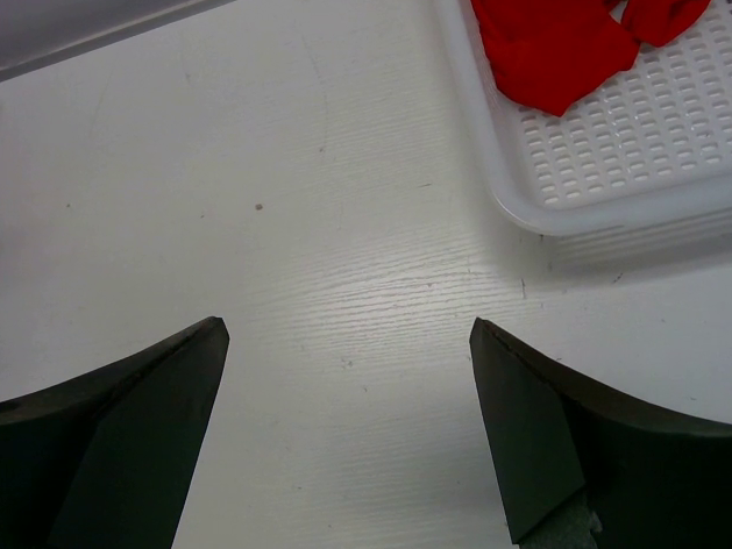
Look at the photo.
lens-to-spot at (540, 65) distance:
331 millimeters
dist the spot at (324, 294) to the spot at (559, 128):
222 millimeters
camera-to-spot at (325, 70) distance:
408 millimeters
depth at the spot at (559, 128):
345 millimeters
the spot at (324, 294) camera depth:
369 millimeters
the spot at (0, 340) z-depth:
438 millimeters
